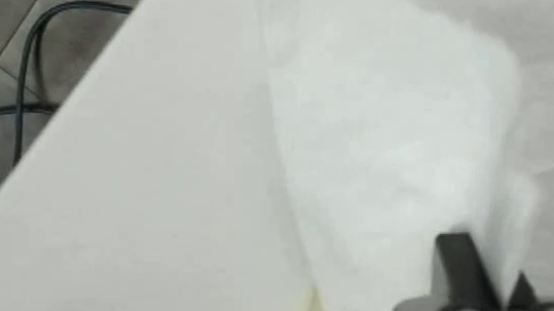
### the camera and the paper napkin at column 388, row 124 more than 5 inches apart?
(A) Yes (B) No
A

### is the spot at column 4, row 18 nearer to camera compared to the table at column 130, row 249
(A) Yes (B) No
B

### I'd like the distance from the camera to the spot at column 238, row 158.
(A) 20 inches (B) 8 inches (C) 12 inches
B

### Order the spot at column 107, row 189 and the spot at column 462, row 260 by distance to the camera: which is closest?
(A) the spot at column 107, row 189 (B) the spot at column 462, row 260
B

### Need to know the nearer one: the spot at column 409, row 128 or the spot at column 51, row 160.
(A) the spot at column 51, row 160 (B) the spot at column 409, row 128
B

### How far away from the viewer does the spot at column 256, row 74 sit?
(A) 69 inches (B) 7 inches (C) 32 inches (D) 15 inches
B

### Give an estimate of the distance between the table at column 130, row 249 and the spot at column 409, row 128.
3 inches

